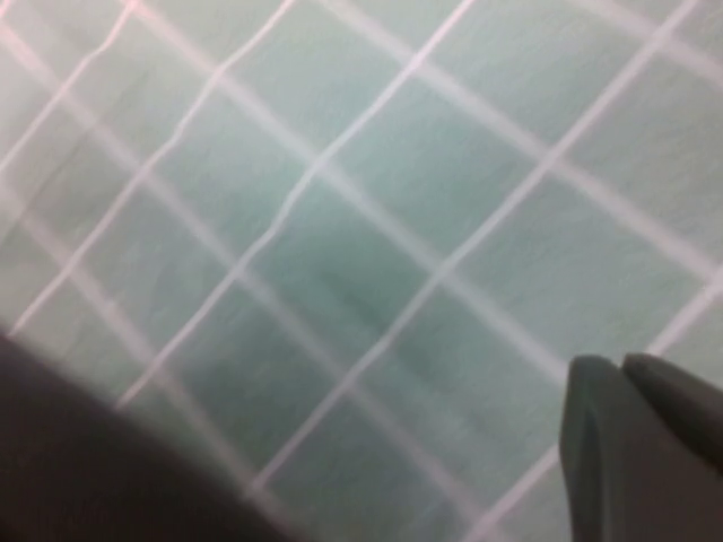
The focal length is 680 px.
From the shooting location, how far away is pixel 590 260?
0.722 feet

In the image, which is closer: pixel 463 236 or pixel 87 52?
pixel 463 236

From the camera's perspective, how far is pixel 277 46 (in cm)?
28.2

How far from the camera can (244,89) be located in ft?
0.92

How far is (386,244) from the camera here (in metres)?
0.24

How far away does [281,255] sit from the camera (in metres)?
0.26

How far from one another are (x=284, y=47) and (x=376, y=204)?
8.3 centimetres

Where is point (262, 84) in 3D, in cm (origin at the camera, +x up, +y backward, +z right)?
(8.2, -27.9, -3.9)

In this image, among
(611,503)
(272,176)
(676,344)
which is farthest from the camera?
(272,176)

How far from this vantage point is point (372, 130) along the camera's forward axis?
258 mm

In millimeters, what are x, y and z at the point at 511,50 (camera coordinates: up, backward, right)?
(85, -248, 55)

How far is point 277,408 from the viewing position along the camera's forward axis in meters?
0.24

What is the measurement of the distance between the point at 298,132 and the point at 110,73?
0.334ft

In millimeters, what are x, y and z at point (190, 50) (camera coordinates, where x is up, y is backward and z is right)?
(101, -296, -72)

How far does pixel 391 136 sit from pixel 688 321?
0.12 m

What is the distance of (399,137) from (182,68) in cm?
10.6

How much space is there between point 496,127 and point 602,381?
161 millimetres

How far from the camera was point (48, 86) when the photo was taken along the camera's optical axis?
0.32 metres

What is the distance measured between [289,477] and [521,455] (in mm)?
79

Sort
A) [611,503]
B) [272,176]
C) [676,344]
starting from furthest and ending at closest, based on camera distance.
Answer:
1. [272,176]
2. [676,344]
3. [611,503]

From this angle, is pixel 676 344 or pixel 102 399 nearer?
pixel 676 344

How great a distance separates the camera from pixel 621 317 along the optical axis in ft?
0.70

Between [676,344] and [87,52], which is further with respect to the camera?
[87,52]
